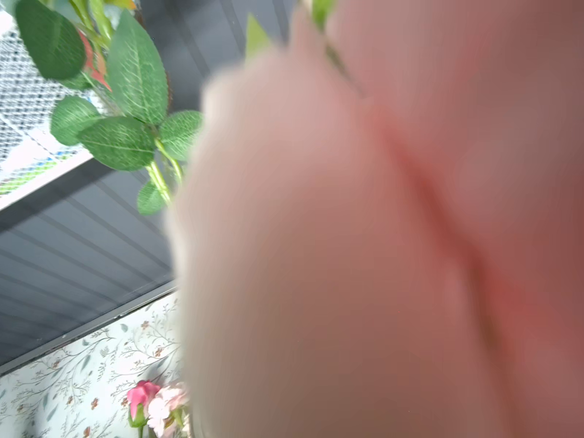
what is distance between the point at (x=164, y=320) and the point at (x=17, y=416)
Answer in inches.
14.4 inches

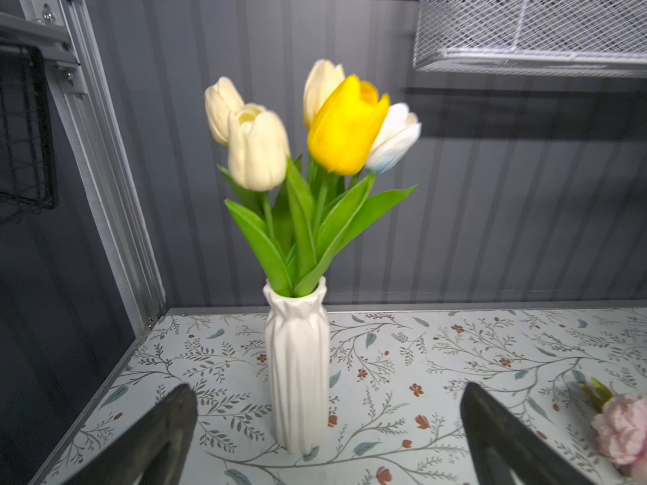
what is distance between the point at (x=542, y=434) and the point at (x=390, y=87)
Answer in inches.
17.2 inches

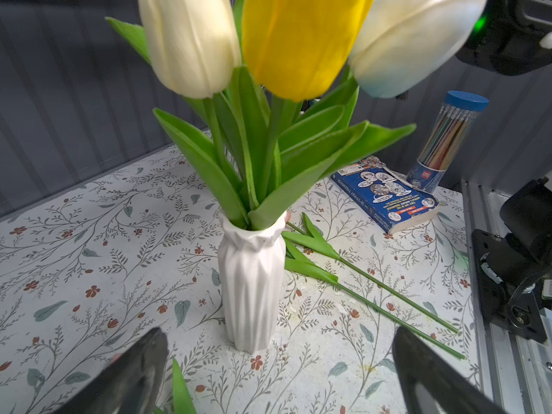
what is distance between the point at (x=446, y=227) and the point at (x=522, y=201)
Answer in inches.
6.3 inches

